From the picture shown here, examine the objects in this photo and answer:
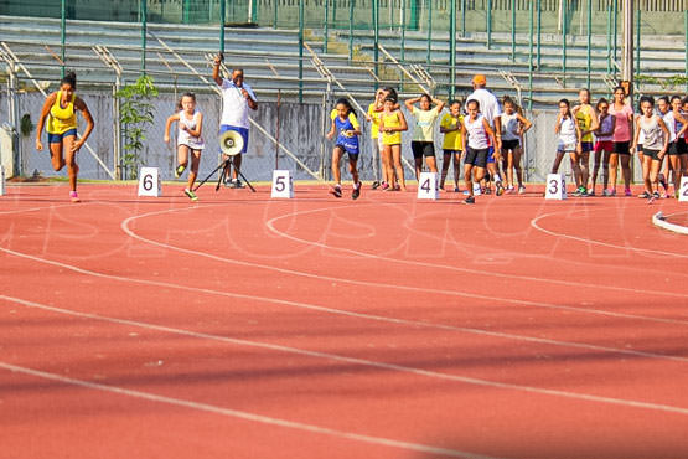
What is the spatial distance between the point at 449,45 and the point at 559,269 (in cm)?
3264

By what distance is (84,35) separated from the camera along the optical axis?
124 feet

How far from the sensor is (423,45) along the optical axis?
46371 millimetres

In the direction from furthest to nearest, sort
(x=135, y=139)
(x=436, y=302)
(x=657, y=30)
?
(x=657, y=30), (x=135, y=139), (x=436, y=302)

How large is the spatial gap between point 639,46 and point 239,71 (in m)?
26.5

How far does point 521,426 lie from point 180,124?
17.1m

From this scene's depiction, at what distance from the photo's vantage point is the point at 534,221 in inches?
842

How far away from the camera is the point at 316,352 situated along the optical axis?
8.91 metres

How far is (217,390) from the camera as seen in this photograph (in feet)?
24.8

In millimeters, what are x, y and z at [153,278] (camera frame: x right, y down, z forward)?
(-1535, 395, 12605)

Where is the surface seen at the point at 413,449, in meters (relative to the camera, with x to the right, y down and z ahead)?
(0.28, 0.88, 6.36)

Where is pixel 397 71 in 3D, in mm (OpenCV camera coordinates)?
(1416, -4213, 42068)

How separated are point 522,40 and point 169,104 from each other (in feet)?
62.9

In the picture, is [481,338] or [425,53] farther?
[425,53]

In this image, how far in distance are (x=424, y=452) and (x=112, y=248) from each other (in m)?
9.19

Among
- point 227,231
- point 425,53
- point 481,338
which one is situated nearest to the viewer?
point 481,338

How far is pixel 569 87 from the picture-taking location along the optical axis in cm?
4412

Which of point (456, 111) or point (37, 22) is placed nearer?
point (456, 111)

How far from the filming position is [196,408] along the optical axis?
7071 millimetres

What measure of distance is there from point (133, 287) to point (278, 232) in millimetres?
5939

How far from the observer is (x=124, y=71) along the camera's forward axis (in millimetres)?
35321

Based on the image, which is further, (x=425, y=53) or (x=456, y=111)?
(x=425, y=53)

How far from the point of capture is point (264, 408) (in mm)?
7134
